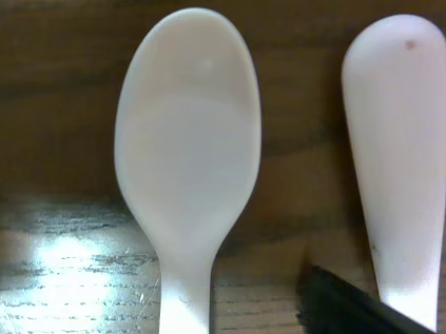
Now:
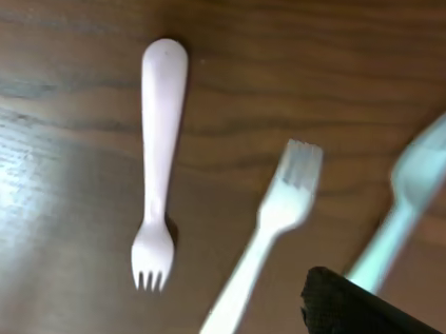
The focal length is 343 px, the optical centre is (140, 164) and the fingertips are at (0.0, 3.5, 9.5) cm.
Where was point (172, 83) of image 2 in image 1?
[432, 96]
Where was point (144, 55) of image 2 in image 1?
[349, 61]
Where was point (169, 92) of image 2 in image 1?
[427, 115]
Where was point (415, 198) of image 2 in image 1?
out of view
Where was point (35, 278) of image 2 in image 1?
out of view
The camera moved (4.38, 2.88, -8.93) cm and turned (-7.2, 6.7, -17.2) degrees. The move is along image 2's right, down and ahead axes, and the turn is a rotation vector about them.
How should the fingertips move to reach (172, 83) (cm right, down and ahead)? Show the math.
Match in image 1: (432, 96)
Lens distortion: small
With the camera's turn undone = (432, 96) rotated by (7.2, -6.7, 17.2) degrees = (385, 137)
Disparity in x = 385 − 172 = 213 px
Pixels from centre = 385 − 140 = 245 px
Depth = (focal length × move right − pixels from centre × move ahead) ÷ disparity = (343 × 4.38 − 245 × (-8.93)) ÷ 213 = (1502.34 − (-2187.85)) ÷ 213 = 3690.19 ÷ 213 = 17.3 cm
Right of the camera = (x − centre x) × depth ÷ focal length = (172 − 140) × 17.3 ÷ 343 = 1.6 cm
Down from the camera = (y − centre y) × depth ÷ focal length = (83 − 164) × 17.3 ÷ 343 = -4.1 cm
Offset = (right, down, depth) − fingertips = (1.6, -4.1, 17.3) − (0.0, 3.5, 9.5) = (1.6, -7.6, 7.8) cm
Between the fingers? no
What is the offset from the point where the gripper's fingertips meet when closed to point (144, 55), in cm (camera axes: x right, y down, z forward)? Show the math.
Match in image 1: (349, 61)
Lens distortion: small
With the camera's turn undone = (349, 61) rotated by (7.2, -6.7, 17.2) degrees = (330, 81)
Disparity in x = 330 − 144 = 186 px
Pixels from centre = 330 − 140 = 190 px
Depth = (focal length × move right − pixels from centre × move ahead) ÷ disparity = (343 × 4.38 − 190 × (-8.93)) ÷ 186 = (1502.34 − (-1696.7)) ÷ 186 = 3199.04 ÷ 186 = 17.2 cm
Right of the camera = (x − centre x) × depth ÷ focal length = (144 − 140) × 17.2 ÷ 343 = 0.2 cm
Down from the camera = (y − centre y) × depth ÷ focal length = (55 − 164) × 17.2 ÷ 343 = -5.5 cm
Offset = (right, down, depth) − fingertips = (0.2, -5.5, 17.2) − (0.0, 3.5, 9.5) = (0.2, -9.0, 7.7) cm
Between the fingers? no
